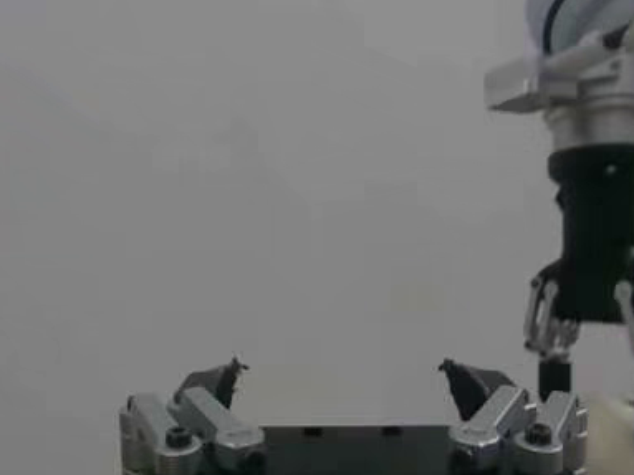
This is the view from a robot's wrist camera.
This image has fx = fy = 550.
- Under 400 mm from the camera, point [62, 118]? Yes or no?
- no
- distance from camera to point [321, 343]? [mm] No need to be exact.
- 664 mm
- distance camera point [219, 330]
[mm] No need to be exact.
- 667 mm
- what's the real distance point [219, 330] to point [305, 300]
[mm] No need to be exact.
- 112 mm
